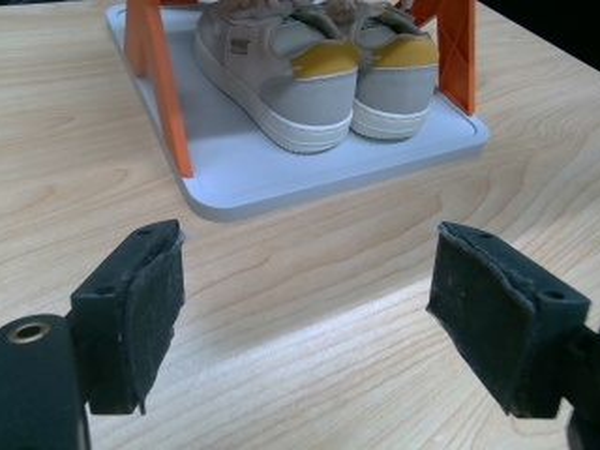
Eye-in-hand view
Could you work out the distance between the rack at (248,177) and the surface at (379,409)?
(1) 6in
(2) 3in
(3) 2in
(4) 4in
(1)
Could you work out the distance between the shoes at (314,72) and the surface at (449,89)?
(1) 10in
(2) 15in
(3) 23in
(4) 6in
(4)
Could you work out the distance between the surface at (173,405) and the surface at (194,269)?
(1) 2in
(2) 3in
(2)
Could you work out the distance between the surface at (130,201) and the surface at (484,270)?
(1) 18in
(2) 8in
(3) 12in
(2)
